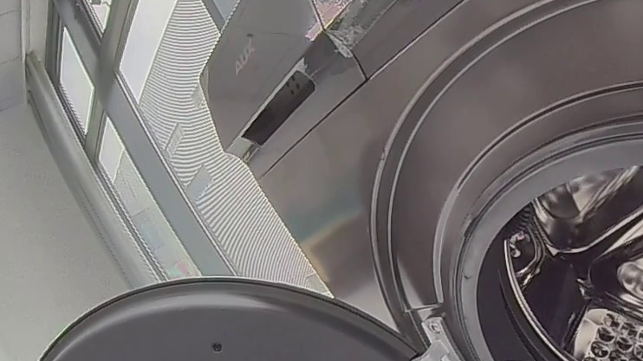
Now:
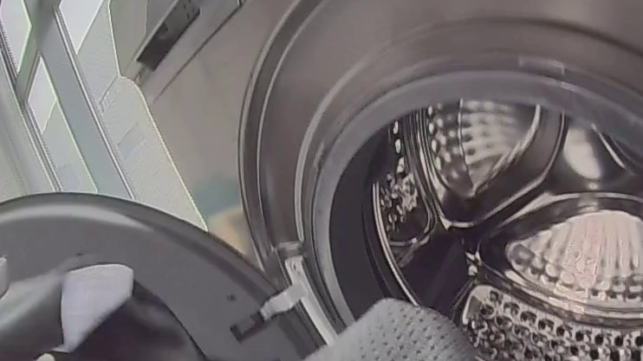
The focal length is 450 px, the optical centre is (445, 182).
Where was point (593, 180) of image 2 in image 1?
out of view
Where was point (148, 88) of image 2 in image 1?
[257, 162]
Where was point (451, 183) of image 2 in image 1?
[558, 211]
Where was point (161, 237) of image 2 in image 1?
[297, 316]
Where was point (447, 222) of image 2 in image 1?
[555, 249]
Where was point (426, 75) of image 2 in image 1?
[590, 144]
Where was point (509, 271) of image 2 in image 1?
[623, 292]
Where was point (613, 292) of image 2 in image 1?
out of view
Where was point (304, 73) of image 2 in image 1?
[444, 143]
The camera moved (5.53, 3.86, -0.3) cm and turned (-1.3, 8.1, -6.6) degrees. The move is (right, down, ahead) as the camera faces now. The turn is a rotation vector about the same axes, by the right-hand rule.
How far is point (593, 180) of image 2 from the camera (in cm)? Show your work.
Same point in image 1: out of view, so can't triangulate
Depth by eye ≈ 52.7 cm
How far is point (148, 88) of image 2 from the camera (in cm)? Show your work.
Same point in image 1: (257, 162)
Lens distortion: too large to triangulate
Depth by eye ≈ 38.4 cm
